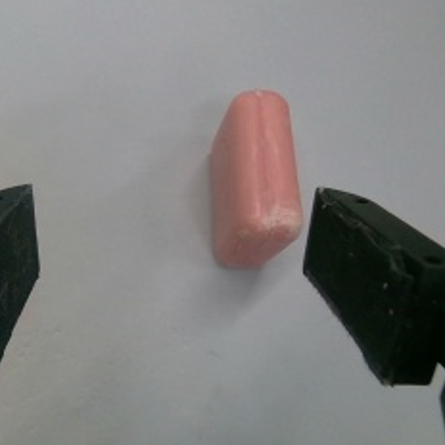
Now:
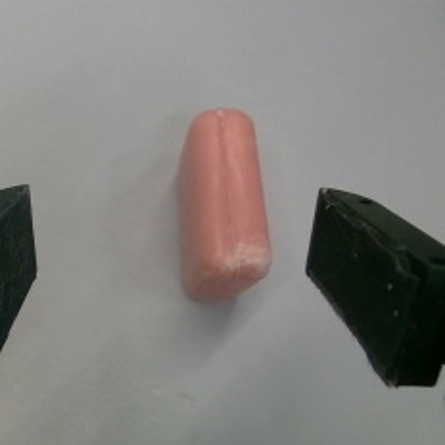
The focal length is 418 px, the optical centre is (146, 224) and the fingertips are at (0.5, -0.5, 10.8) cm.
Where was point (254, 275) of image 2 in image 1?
[287, 235]
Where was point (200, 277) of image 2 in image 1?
[237, 236]
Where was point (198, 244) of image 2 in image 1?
[236, 207]
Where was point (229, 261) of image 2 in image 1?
[265, 221]
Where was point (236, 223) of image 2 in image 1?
[272, 188]
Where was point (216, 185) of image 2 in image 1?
[255, 154]
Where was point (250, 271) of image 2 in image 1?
[284, 231]
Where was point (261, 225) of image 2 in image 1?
[294, 191]
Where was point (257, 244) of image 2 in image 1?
[291, 208]
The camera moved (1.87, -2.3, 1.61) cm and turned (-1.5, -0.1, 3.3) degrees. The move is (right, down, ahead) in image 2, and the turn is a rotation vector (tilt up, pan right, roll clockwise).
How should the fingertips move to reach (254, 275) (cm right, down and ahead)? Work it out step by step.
In image 1: (287, 235)
Lens distortion: small
Without the rotation = (287, 235) rotated by (1.5, 0.1, -3.3) degrees = (288, 216)
Parallax in y = 216 - 275 = -59 px
Pixels from centre = 216 - 224 = -8 px
Depth = (focal length × move down - pixels from centre × move ahead) / parallax = (418 × (-2.3) - (-8) × 1.61) / (-59) = (-961.4 - (-12.88)) / (-59) = -948.52 / (-59) = 16.1 cm
Right of the camera = (x - centre x) × depth / focal length = (254 - 146) × 16.1 / 418 = 4.2 cm
Down from the camera = (y - centre y) × depth / focal length = (275 - 224) × 16.1 / 418 = 2.0 cm
From the fingertips = (right, down, depth) - fingertips = (4.2, 2.0, 16.1) - (0.5, -0.5, 10.8) = (3.7, 2.5, 5.3) cm
Between the fingers? no
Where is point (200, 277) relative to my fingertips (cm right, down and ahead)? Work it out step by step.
In image 1: (237, 236)
Lens distortion: small
Without the rotation = (237, 236) rotated by (1.5, 0.1, -3.3) degrees = (238, 220)
Parallax in y = 220 - 277 = -57 px
Pixels from centre = 220 - 224 = -4 px
Depth = (focal length × move down - pixels from centre × move ahead) / parallax = (418 × (-2.3) - (-4) × 1.61) / (-57) = (-961.4 - (-6.44)) / (-57) = -954.96 / (-57) = 16.8 cm
Right of the camera = (x - centre x) × depth / focal length = (200 - 146) × 16.8 / 418 = 2.2 cm
Down from the camera = (y - centre y) × depth / focal length = (277 - 224) × 16.8 / 418 = 2.1 cm
From the fingertips = (right, down, depth) - fingertips = (2.2, 2.1, 16.8) - (0.5, -0.5, 10.8) = (1.7, 2.6, 6.0) cm
Between the fingers? no
